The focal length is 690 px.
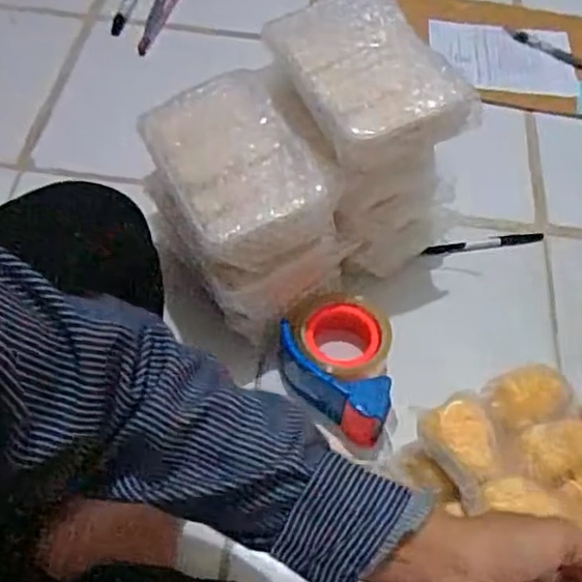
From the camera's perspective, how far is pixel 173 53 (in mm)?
1060

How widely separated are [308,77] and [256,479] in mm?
371

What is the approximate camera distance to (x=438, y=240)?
0.78m

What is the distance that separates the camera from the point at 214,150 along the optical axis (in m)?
0.63

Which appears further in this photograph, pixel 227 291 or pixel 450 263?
pixel 450 263

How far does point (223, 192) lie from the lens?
1.980ft

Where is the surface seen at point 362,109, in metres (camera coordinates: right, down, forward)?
(0.061, -0.153, 0.587)

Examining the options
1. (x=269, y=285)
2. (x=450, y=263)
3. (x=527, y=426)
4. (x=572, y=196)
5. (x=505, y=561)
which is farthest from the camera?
(x=572, y=196)

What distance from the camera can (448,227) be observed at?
78.7 cm

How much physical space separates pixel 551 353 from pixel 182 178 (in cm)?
42.7

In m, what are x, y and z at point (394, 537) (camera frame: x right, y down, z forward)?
(0.057, 0.137, 0.378)

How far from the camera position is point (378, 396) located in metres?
0.62

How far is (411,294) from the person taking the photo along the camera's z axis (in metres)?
0.77

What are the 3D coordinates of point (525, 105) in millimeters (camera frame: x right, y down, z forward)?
(327, -258, 955)

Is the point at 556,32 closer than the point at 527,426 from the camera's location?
No

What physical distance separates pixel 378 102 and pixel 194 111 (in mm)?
177

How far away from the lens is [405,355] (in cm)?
73.5

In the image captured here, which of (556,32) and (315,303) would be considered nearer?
(315,303)

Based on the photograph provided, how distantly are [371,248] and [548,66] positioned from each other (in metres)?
0.49

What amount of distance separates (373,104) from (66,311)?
33.4 cm

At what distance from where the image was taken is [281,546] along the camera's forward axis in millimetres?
392

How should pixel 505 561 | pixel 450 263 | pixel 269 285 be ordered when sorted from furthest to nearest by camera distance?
1. pixel 450 263
2. pixel 269 285
3. pixel 505 561

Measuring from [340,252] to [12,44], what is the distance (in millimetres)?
723
